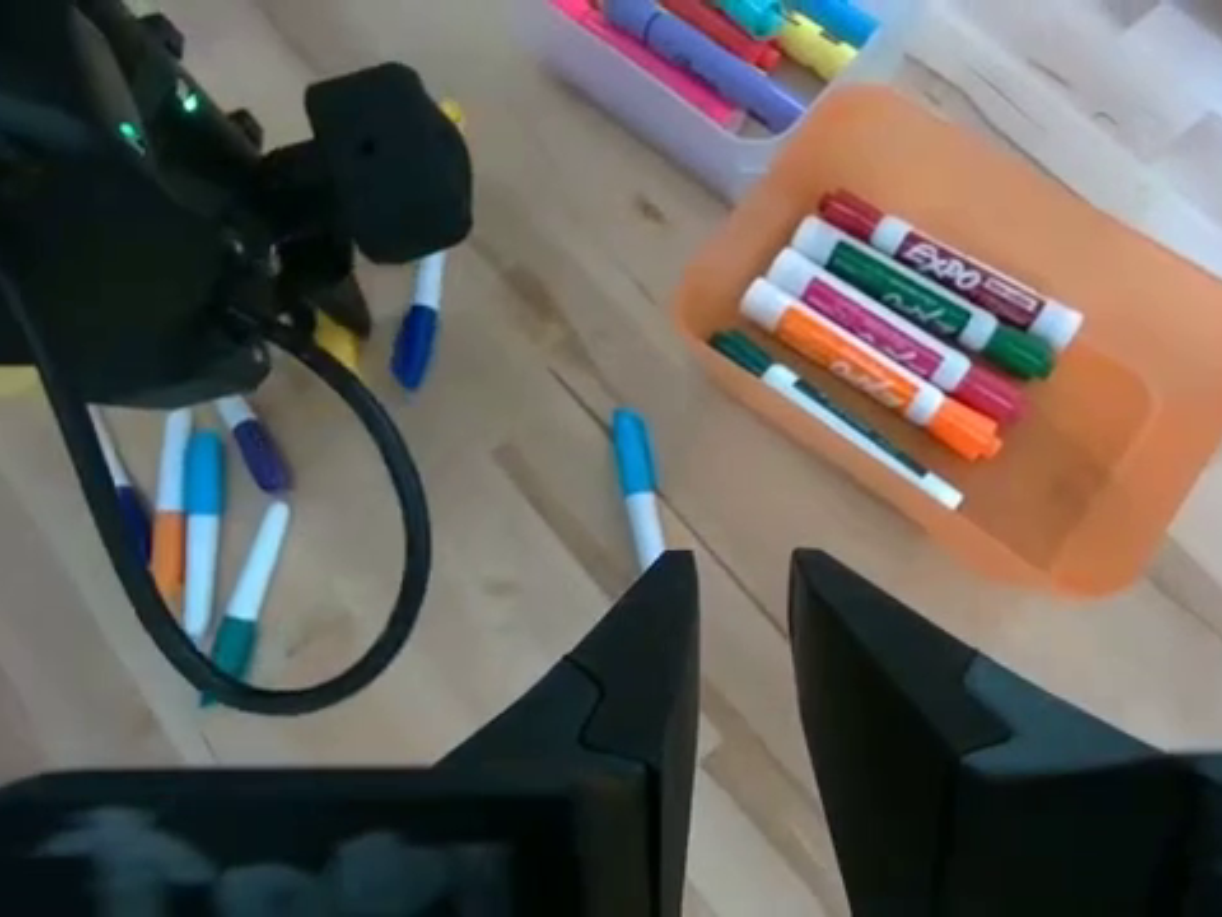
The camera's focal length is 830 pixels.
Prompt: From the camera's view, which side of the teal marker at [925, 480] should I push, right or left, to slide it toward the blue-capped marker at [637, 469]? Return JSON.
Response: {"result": "right"}

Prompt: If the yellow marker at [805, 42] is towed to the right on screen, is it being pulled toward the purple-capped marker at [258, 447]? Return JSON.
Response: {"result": "no"}

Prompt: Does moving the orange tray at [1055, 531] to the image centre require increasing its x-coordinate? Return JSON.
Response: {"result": "no"}

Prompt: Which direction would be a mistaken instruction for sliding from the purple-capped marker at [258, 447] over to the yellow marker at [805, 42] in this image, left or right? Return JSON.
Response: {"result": "left"}

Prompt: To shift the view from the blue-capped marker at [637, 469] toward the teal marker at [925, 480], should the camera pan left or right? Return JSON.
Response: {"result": "right"}

